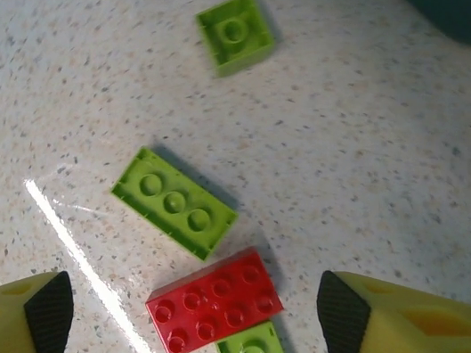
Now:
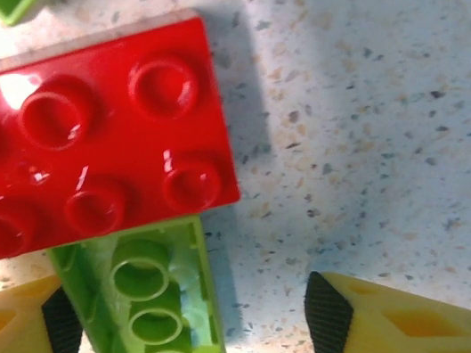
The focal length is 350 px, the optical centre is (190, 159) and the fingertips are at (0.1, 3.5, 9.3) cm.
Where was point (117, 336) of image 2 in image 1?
out of view
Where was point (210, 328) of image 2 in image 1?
out of view
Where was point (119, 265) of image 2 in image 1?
[244, 351]
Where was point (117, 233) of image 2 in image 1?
[243, 330]
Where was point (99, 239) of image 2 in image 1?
[237, 334]
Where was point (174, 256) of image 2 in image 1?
[266, 345]
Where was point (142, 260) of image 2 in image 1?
[253, 348]
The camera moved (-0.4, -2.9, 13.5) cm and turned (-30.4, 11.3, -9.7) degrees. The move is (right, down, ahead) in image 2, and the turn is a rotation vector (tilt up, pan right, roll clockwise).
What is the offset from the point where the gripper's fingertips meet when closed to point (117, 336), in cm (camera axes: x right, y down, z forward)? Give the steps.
In image 1: out of view, so can't triangulate
Estimated depth ≈ 9.0 cm
Right of the camera = (x − centre x) × depth / focal length = (117 − 190) × 9.0 / 350 = -1.9 cm
Down from the camera = (y − centre y) × depth / focal length = (336 − 159) × 9.0 / 350 = 4.6 cm
From the fingertips = (right, down, depth) − fingertips = (-1.9, 4.6, 9.0) − (0.1, 3.5, 9.3) = (-2.0, 1.1, -0.3) cm
Between the fingers? maybe
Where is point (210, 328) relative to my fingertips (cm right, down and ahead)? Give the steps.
In image 1: out of view, so can't triangulate
Estimated depth ≈ 9.4 cm
Right of the camera = (x − centre x) × depth / focal length = (210 − 190) × 9.4 / 350 = 0.5 cm
Down from the camera = (y − centre y) × depth / focal length = (328 − 159) × 9.4 / 350 = 4.5 cm
From the fingertips = (right, down, depth) − fingertips = (0.5, 4.5, 9.4) − (0.1, 3.5, 9.3) = (0.4, 1.0, 0.1) cm
Between the fingers? maybe
